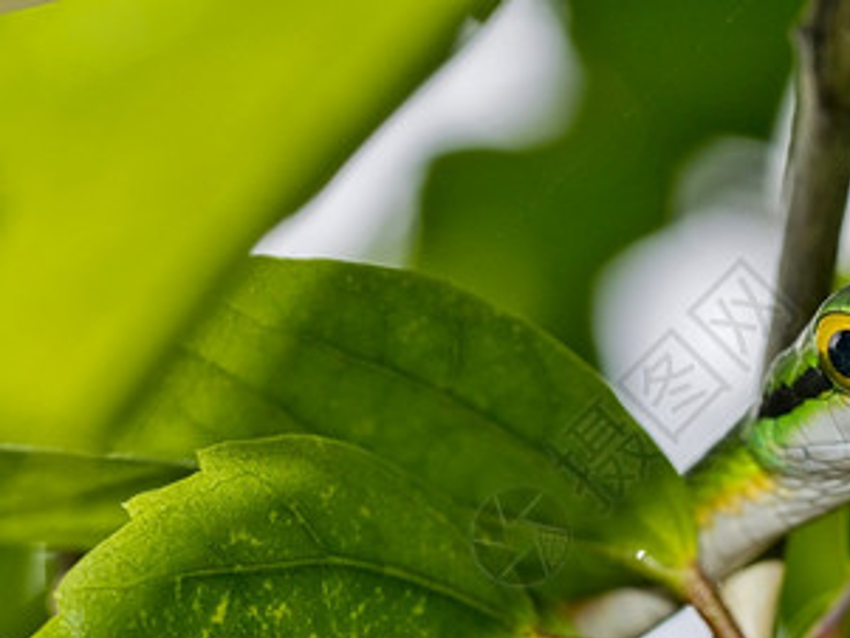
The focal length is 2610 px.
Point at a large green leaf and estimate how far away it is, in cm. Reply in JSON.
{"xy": [425, 407], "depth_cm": 17.5}
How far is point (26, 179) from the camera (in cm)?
13.5
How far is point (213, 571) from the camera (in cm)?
15.2
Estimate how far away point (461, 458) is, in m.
0.18
